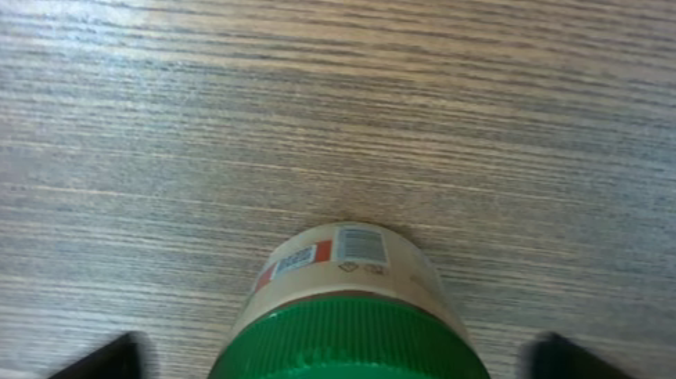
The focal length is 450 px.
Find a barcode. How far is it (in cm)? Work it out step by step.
Location: (360, 244)
Opposite edges: (338, 243), (383, 246)
Size in the image = sqrt((383 - 338)^2 + (246 - 243)^2) = 45 px
Real size: about 1.3 cm
Distance from the camera = focal length * real size / size in the image = 450 * 1.3 / 45 = 13.0 cm
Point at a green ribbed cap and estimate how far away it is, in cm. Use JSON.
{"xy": [351, 368], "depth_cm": 7.8}
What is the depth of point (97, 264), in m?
0.162
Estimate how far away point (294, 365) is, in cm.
7.8
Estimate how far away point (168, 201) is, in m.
0.156
